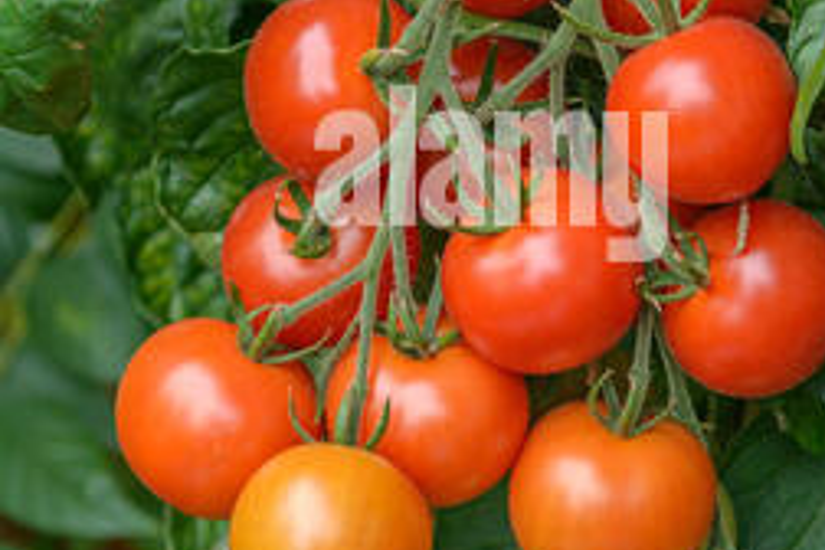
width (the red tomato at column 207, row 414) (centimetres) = 3.4
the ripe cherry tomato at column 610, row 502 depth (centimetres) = 47.6
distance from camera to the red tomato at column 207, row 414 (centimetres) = 48.5
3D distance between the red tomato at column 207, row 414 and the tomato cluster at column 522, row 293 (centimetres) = 5.9
